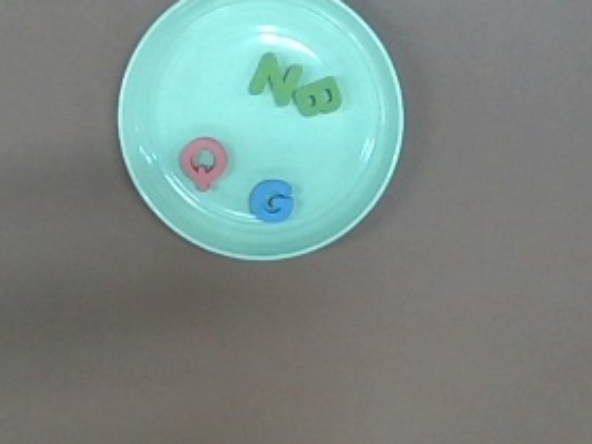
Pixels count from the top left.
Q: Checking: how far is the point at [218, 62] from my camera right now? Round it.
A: Its depth is about 23 in.
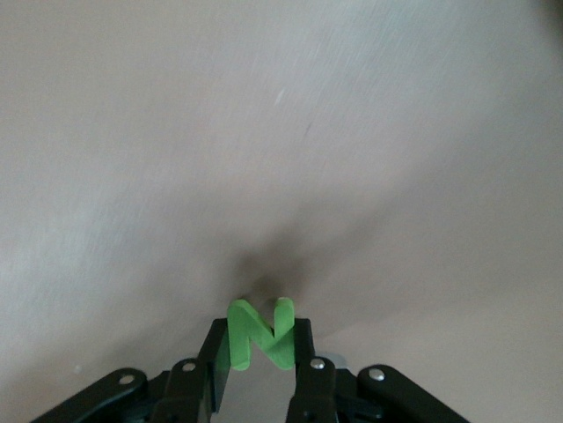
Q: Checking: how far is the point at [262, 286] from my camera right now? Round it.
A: Its depth is about 6 in.
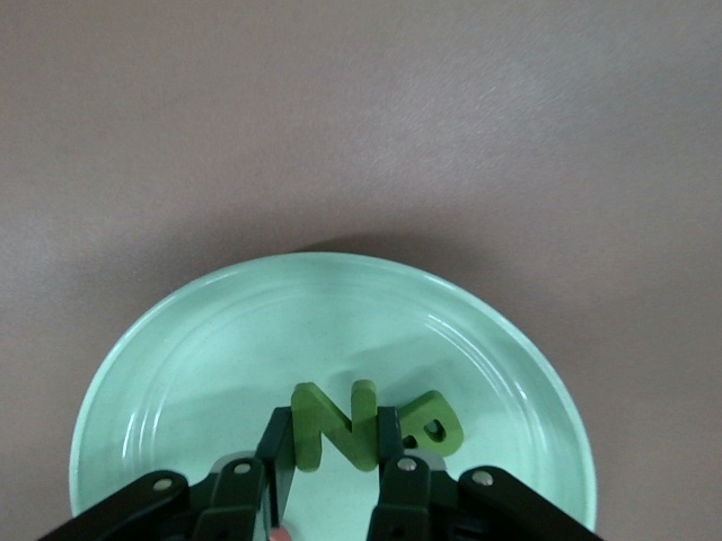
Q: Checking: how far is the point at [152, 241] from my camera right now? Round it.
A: Its depth is about 7 in.
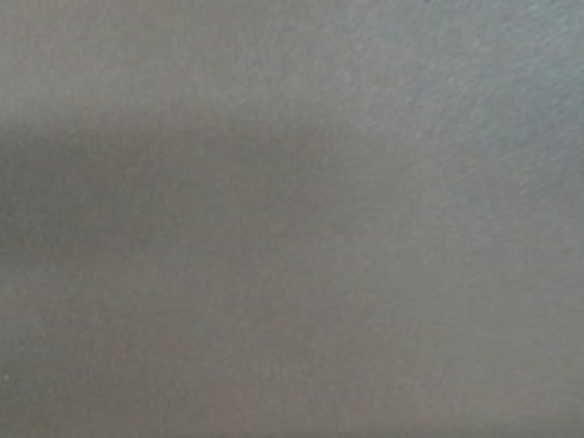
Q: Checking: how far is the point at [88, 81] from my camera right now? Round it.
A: Its depth is about 8 in.
